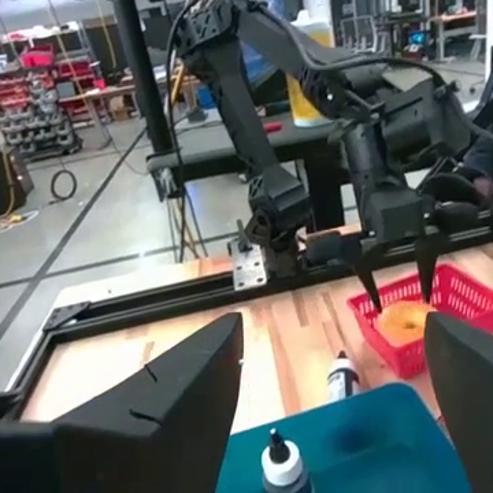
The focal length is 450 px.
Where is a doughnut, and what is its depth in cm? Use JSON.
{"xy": [404, 315], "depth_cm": 52.6}
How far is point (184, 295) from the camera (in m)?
0.71
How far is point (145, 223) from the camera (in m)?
3.28
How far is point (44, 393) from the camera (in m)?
0.56
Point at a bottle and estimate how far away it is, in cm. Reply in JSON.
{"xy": [285, 470], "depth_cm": 30.8}
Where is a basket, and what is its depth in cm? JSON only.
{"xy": [464, 300], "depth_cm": 55.3}
